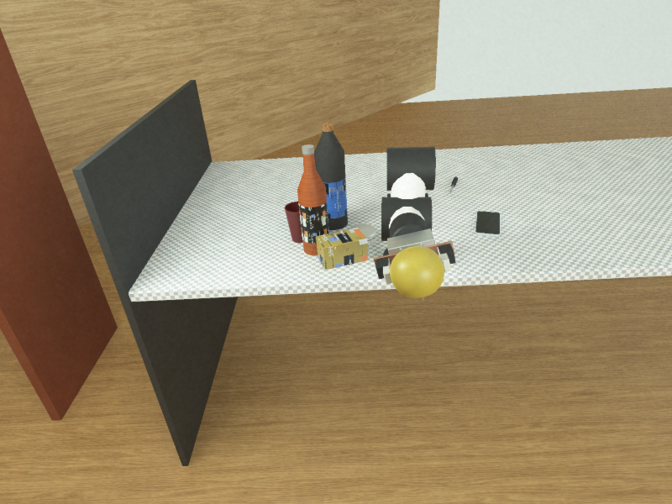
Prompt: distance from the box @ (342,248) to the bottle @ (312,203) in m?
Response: About 0.14 m.

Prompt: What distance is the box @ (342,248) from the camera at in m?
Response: Around 1.20 m.

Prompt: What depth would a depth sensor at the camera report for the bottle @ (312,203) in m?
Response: About 1.20 m from the camera.

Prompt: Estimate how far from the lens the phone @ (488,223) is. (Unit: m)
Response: That's 1.37 m.

